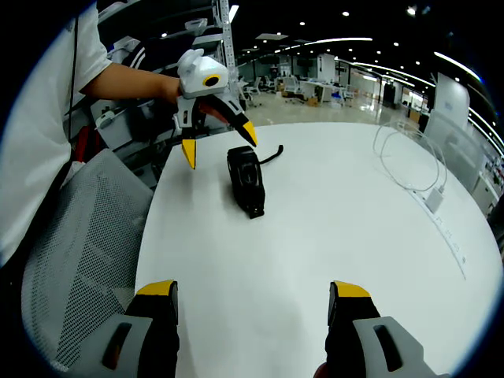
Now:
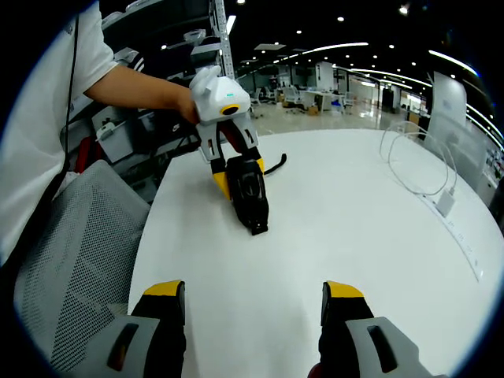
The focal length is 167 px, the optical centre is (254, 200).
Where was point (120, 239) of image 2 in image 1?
[126, 224]
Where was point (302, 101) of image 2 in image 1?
[301, 91]
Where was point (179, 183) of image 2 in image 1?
[181, 170]
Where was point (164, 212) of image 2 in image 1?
[166, 197]
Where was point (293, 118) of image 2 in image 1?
[292, 108]
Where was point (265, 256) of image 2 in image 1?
[260, 237]
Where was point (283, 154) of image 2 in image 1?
[280, 145]
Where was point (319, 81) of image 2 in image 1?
[320, 72]
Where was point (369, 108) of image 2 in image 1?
[370, 102]
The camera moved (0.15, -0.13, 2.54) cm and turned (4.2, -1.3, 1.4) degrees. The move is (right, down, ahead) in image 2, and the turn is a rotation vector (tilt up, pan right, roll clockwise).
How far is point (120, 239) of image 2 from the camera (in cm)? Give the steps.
Match in image 1: (126, 224)
Lens distortion: too large to triangulate
Depth: about 21.6 cm
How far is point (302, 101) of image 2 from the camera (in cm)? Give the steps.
Match in image 1: (301, 91)
Lens distortion: too large to triangulate
Depth: about 368.5 cm
